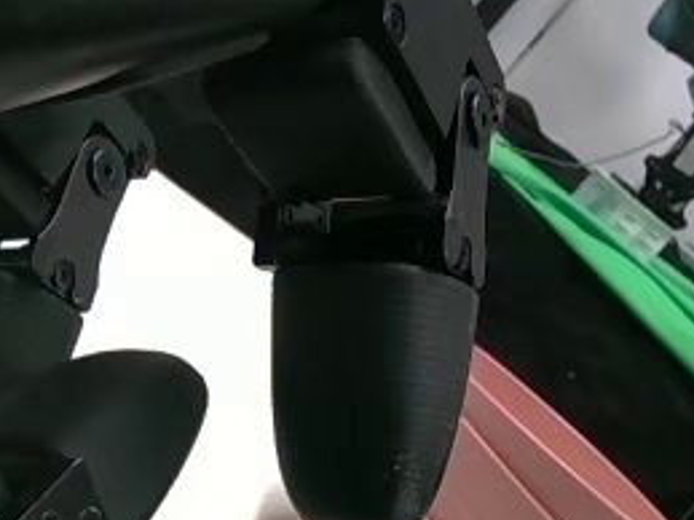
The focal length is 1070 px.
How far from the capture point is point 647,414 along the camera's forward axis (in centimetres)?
103.8

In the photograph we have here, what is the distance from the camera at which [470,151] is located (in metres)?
0.147

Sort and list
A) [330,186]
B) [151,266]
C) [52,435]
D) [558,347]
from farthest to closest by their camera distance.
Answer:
[558,347], [151,266], [330,186], [52,435]

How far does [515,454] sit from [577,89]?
1961mm

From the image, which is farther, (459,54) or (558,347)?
(558,347)

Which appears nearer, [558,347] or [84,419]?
[84,419]

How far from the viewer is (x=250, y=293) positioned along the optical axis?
1.831 ft

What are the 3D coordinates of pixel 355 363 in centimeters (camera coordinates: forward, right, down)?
(14.0, 0.1, 1.4)

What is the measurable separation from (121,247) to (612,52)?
1823 mm

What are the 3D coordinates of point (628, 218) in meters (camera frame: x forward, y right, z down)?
(1.148, 0.304, -0.045)

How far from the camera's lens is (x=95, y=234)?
160mm

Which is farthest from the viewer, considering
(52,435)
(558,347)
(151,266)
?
(558,347)

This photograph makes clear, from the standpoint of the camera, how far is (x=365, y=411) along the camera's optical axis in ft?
0.455

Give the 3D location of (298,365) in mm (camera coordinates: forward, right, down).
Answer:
(144, -7, 14)

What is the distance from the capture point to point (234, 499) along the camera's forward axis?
14.08 inches

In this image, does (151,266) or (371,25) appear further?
(151,266)

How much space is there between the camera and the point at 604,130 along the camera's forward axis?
2179 mm

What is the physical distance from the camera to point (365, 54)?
0.129m

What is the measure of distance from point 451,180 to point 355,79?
0.021 meters

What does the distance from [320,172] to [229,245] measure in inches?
18.41

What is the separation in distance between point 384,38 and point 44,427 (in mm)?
61

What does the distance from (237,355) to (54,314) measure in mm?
321

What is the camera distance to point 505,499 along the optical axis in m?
0.289
